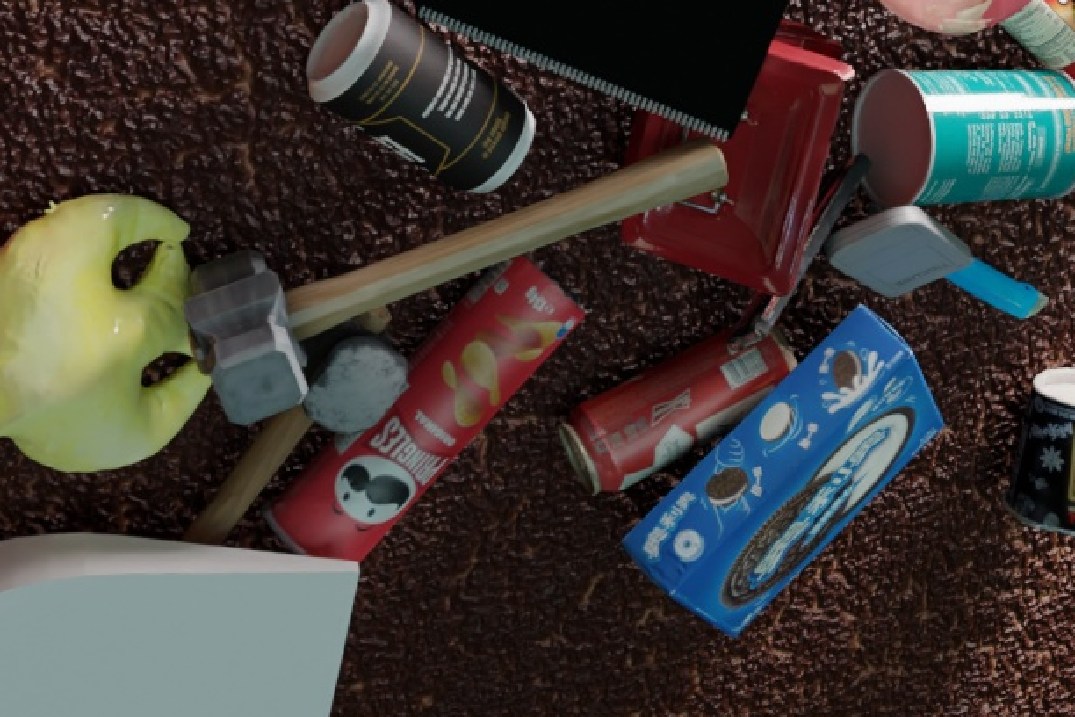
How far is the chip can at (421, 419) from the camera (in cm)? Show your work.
Edges: (550, 278), (294, 552)
Real span parallel to the image plane ≈ 24.2 cm
Span in the image = √((550 - 294)² + (552 - 278)²) = 375 px
Focal length ≈ 1610 px
Depth = focal length · real span / span in the image = 1610 · 24.2 / 375 = 103.9 cm
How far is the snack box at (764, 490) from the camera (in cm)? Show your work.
Edges: (913, 351), (672, 597)
Real span parallel to the image plane ≈ 25.2 cm
Span in the image = √((913 - 672)² + (597 - 351)²) = 344 px
Depth = focal length · real span / span in the image = 1610 · 25.2 / 344 = 117.9 cm
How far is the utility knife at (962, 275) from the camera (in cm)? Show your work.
Edges: (855, 224), (1045, 304)
Real span parallel to the image plane ≈ 16.2 cm
Span in the image = √((1045 - 855)² + (304 - 224)²) = 206 px
Depth = focal length · real span / span in the image = 1610 · 16.2 / 206 = 126.6 cm
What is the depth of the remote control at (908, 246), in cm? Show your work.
Edges: (824, 250), (973, 259)
Real span parallel to the image plane ≈ 10.9 cm
Span in the image = √((973 - 824)² + (259 - 250)²) = 149 px
Depth = focal length · real span / span in the image = 1610 · 10.9 / 149 = 117.8 cm
